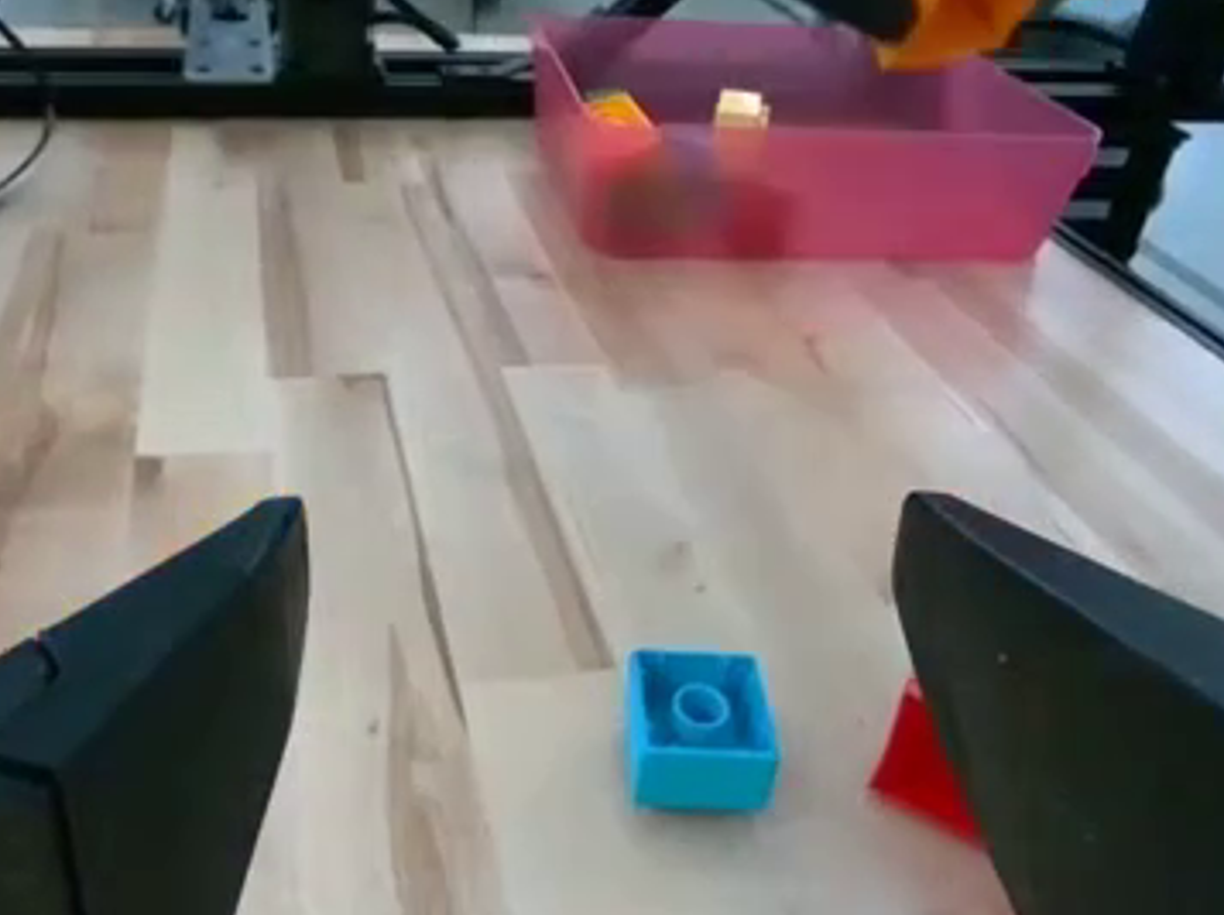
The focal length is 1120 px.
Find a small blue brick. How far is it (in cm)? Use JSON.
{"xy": [701, 717], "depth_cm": 26.8}
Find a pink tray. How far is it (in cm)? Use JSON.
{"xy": [917, 166], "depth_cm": 51.0}
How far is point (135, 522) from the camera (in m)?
0.333
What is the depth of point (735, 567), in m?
0.338
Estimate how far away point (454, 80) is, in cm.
66.5
